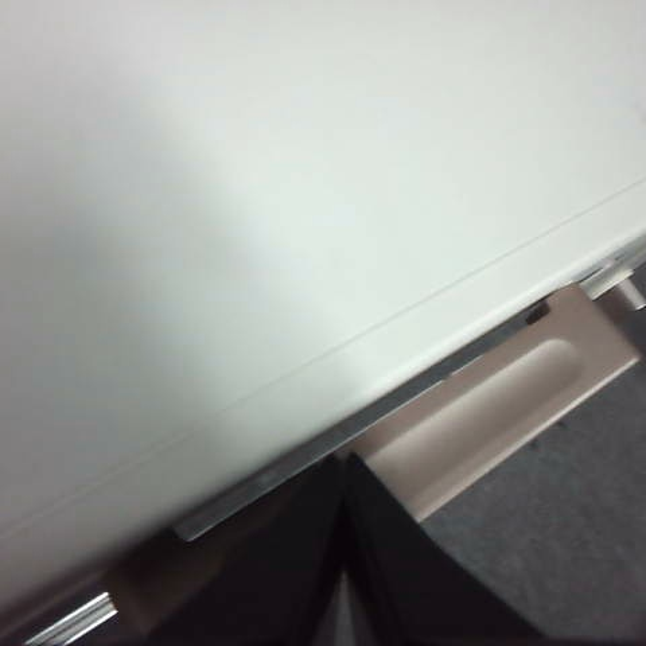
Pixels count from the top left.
In the wrist camera view, aligning the jaws with the handle located at column 508, row 404 takes a move of 1.5 in to the right and 0.1 in up.
The axial distance from the jaws to the handle located at column 508, row 404 is 0.8 in.
